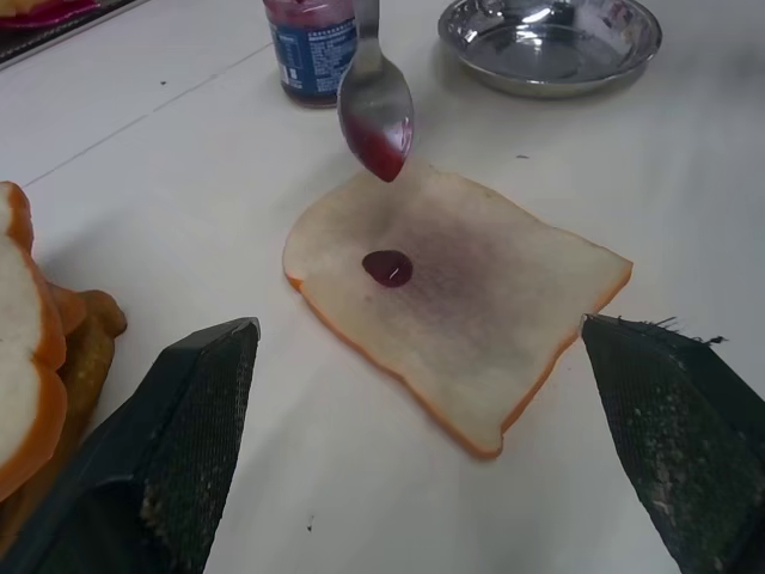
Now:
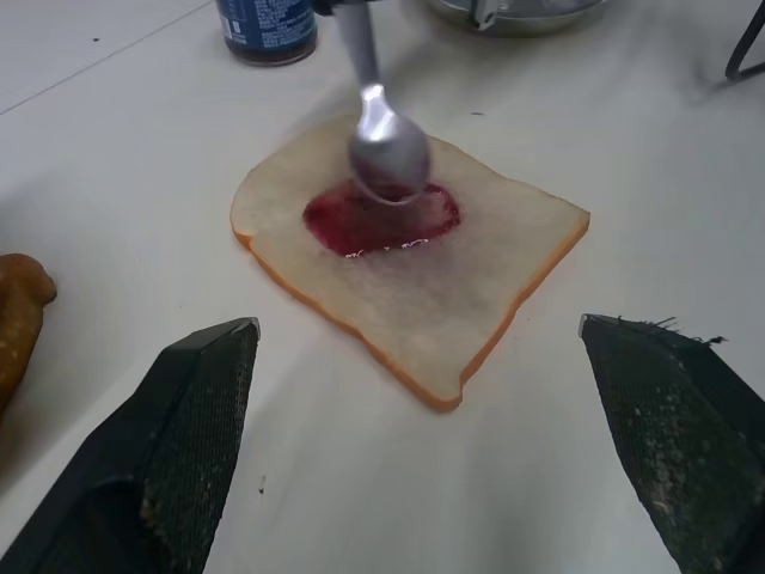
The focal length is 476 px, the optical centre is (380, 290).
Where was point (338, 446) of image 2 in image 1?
[381, 488]
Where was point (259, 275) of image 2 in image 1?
[309, 316]
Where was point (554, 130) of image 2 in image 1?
[598, 175]
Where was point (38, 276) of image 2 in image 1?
[112, 310]
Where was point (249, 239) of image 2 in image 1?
[299, 283]
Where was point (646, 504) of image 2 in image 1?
on the gripper
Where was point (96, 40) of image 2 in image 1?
[163, 83]
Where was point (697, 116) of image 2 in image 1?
[748, 160]
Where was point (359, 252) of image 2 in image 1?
[404, 299]
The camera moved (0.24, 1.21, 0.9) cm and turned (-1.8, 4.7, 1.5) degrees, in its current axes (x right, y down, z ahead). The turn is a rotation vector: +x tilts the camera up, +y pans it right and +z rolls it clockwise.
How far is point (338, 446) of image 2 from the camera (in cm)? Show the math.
Match in image 1: (381, 488)
Lens distortion: small
Without the rotation = (381, 488) rotated by (1.8, -4.7, -1.5) degrees = (347, 472)
Shift in y = 472 - 446 = 26 px
Pixels from centre = 472 - 290 = 182 px
Depth = (focal length × move down - pixels from centre × move ahead) / shift = (476 × 1.21 - 182 × 0.9) / 26 = (575.96 - 163.8) / 26 = 412.16 / 26 = 15.9 cm
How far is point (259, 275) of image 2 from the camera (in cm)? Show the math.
Match in image 1: (309, 316)
Lens distortion: small
Without the rotation = (309, 316) rotated by (1.8, -4.7, -1.5) degrees = (269, 304)
Shift in y = 304 - 275 = 29 px
Pixels from centre = 304 - 290 = 14 px
Depth = (focal length × move down - pixels from centre × move ahead) / shift = (476 × 1.21 - 14 × 0.9) / 29 = (575.96 - 12.6) / 29 = 563.36 / 29 = 19.4 cm
